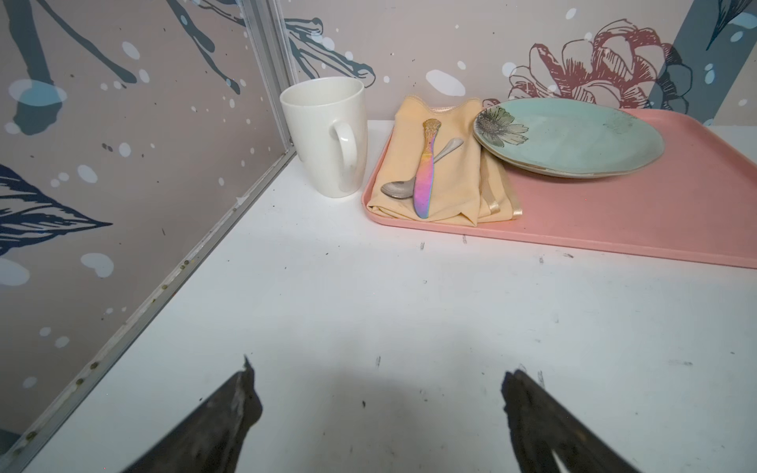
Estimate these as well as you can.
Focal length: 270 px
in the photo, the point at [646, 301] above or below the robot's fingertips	above
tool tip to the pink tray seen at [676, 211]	32.0 centimeters
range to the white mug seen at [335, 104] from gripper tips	20.4 centimeters
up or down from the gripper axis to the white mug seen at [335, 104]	up
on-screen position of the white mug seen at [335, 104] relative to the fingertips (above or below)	above
